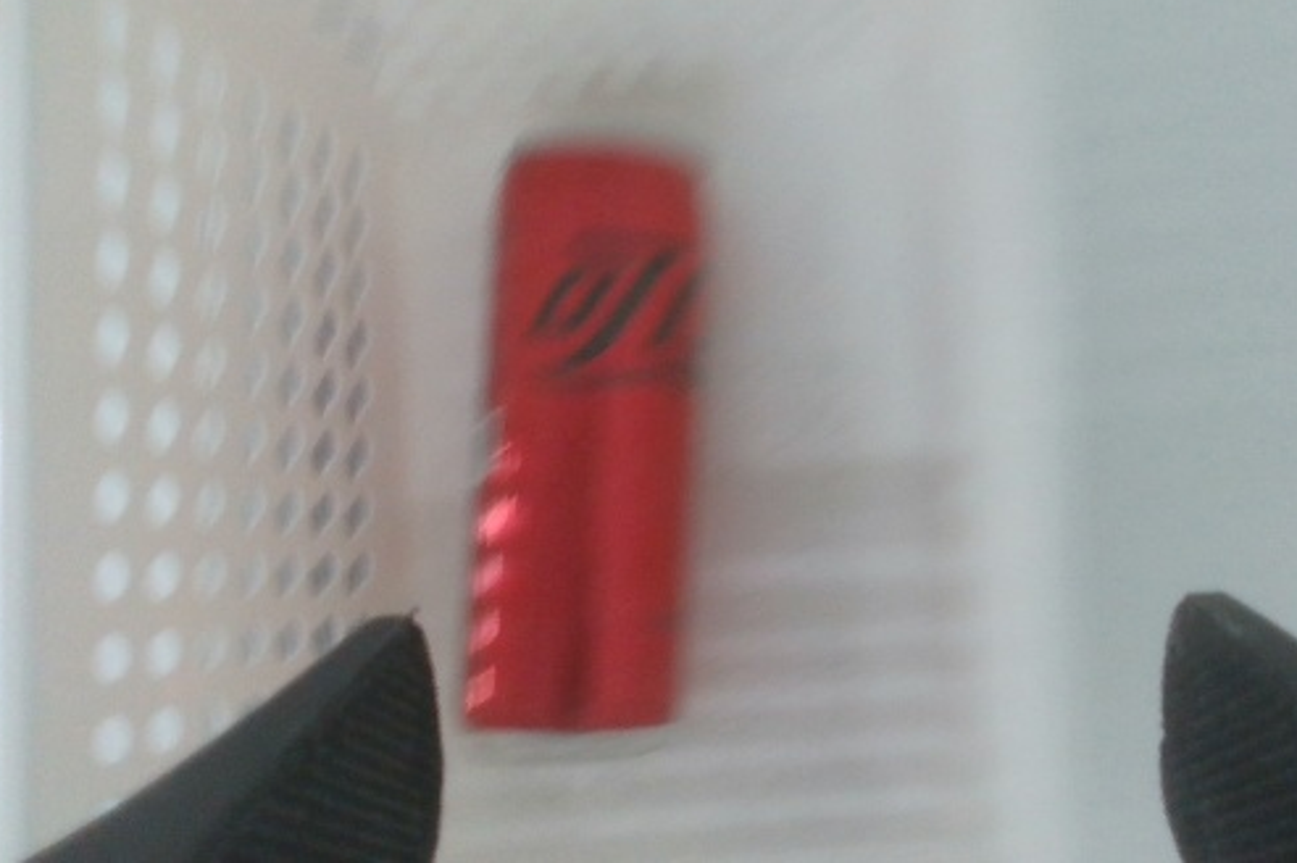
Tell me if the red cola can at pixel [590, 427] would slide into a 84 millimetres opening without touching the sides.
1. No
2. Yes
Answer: 2.
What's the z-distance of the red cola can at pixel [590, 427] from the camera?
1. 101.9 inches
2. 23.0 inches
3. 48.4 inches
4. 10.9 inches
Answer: 4.
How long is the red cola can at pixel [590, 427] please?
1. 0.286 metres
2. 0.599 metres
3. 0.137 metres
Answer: 3.
